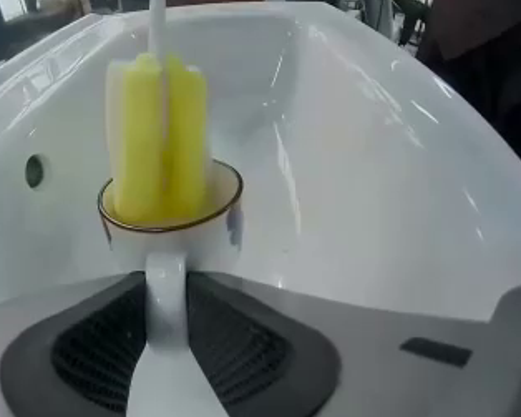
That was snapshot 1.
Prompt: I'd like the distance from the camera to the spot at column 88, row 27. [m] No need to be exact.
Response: roughly 0.24 meters

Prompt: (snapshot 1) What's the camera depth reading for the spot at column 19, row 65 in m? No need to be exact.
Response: roughly 0.15 meters

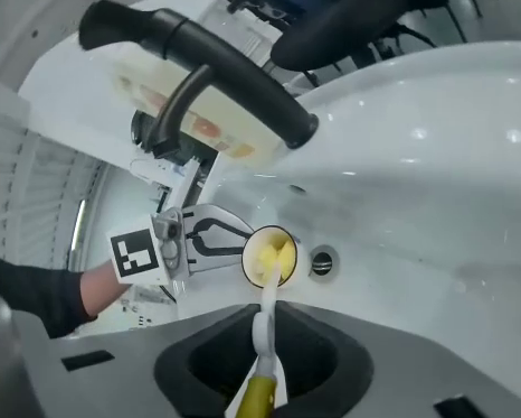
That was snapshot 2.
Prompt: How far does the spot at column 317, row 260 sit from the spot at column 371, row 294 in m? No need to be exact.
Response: roughly 0.10 meters

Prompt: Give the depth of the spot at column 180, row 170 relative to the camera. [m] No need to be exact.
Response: roughly 1.00 meters

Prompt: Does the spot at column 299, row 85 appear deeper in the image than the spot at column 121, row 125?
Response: no

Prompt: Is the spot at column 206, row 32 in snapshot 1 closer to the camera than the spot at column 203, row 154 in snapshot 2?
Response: yes

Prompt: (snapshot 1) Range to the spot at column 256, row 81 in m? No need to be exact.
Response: roughly 0.33 meters

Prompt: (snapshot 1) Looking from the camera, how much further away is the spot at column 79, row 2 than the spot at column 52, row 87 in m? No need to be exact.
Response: roughly 1.64 meters

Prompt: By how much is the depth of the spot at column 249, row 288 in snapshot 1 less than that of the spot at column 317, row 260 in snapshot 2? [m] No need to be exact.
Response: 0.16 meters

